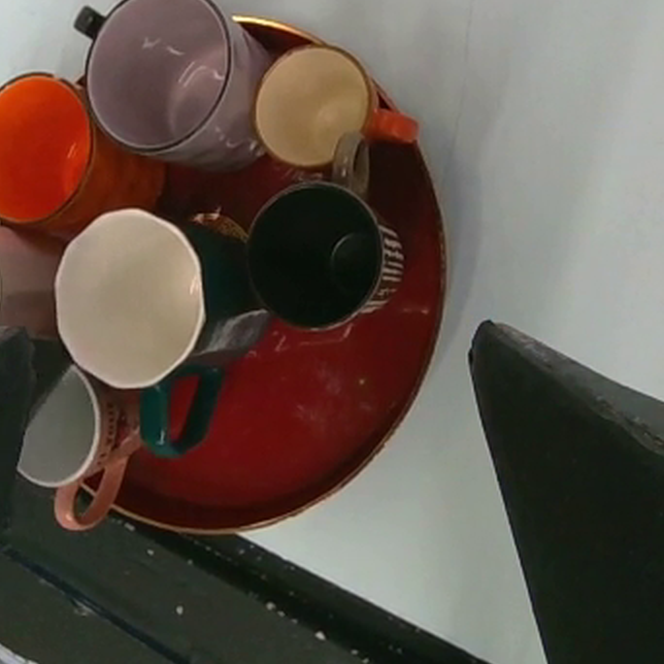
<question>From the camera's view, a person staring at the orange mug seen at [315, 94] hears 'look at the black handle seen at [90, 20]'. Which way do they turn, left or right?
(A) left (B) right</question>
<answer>A</answer>
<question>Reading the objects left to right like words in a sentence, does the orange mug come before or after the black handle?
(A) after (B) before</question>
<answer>A</answer>
